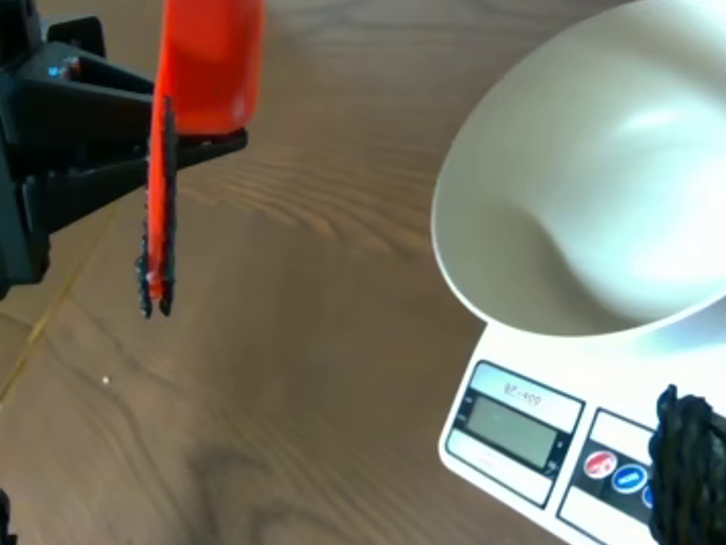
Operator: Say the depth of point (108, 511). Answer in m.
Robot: Approximately 0.593 m.
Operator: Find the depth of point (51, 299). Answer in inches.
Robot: It's roughly 35.8 in from the lens.
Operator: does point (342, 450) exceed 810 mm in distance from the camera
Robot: no
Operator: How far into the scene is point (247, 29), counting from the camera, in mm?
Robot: Maybe 199 mm.
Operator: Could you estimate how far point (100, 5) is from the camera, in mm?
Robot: Estimated at 863 mm.
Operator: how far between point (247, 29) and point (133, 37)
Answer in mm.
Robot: Approximately 800 mm.
